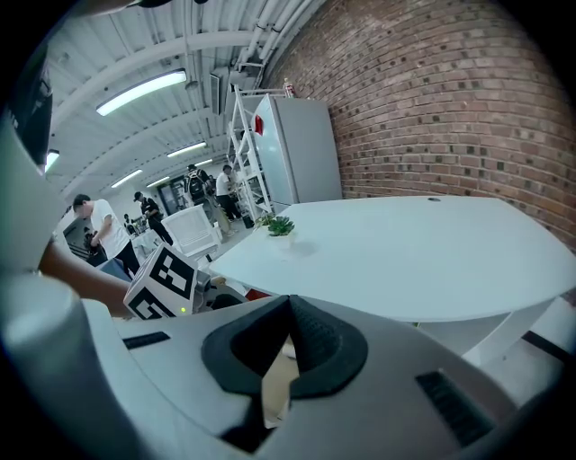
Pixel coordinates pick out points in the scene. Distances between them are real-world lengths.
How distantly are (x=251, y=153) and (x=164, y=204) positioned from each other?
496.7cm

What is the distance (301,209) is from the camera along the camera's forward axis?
27.36 inches

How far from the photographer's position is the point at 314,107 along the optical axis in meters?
0.896

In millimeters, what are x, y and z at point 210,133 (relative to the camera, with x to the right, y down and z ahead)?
(-2556, -3072, 3510)

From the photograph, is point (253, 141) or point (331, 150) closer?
point (331, 150)

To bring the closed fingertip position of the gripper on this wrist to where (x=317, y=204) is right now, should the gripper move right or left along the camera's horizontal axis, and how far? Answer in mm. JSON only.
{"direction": "right", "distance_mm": 157}

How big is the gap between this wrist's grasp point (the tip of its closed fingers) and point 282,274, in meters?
0.183

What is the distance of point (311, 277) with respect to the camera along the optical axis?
258 millimetres

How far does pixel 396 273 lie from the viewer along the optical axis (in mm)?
204

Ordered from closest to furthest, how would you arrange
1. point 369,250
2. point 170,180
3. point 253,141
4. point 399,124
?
point 369,250 → point 399,124 → point 253,141 → point 170,180

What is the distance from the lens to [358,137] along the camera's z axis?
91.8cm

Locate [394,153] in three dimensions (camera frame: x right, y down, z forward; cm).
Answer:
(72.6, -52.1, 73.3)

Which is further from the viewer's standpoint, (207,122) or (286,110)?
(207,122)

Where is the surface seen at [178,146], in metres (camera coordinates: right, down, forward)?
(-3.720, -2.745, 3.424)

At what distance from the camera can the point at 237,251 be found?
433mm

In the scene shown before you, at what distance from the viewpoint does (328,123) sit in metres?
0.995

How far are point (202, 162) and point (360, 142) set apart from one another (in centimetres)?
496.4

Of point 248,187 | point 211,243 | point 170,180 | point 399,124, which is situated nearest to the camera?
point 399,124

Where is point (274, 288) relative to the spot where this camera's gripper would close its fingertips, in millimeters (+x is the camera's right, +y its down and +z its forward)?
(-21, 64, 143)

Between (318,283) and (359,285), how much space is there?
0.074 m

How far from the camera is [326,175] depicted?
3.661 ft

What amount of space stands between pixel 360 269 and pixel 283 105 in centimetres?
113.2

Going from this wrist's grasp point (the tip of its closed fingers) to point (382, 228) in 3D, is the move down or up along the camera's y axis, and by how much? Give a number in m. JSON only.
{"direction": "up", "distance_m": 0.052}

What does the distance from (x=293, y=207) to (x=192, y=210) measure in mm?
1095

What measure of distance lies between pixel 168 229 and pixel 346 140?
1898 mm

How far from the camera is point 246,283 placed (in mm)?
283

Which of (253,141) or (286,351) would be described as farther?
(253,141)
